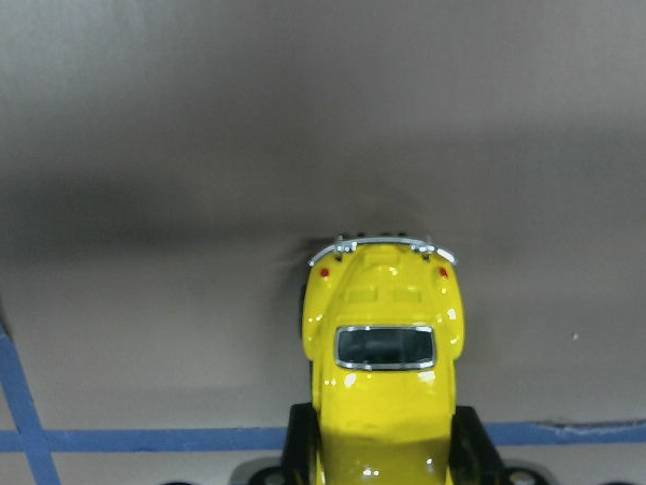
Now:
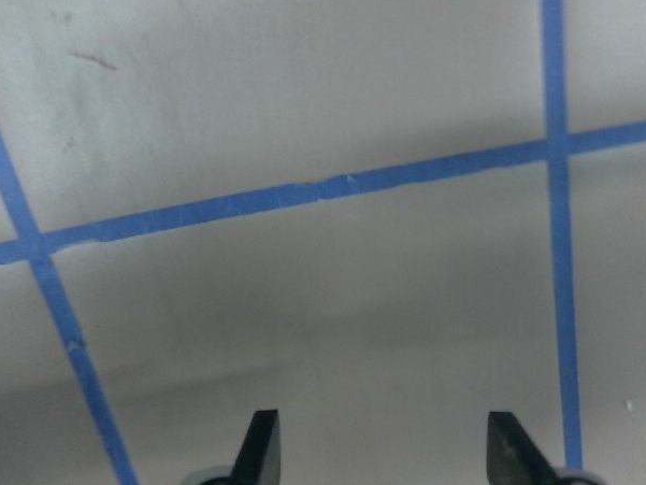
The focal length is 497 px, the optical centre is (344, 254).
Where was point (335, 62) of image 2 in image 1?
out of view
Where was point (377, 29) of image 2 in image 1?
out of view
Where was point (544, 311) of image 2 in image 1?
out of view
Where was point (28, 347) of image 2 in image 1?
out of view
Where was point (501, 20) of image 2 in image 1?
out of view
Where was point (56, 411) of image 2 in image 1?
out of view
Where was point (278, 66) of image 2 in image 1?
out of view
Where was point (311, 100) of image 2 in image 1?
out of view
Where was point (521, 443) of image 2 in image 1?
on the gripper
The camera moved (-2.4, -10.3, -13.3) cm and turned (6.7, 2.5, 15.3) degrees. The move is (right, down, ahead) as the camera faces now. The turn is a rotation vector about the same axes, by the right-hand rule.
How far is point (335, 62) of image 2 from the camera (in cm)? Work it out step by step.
Same point in image 1: out of view, so can't triangulate
Depth: about 22.8 cm
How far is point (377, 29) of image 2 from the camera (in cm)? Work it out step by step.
Same point in image 1: out of view, so can't triangulate
Depth: about 22.6 cm
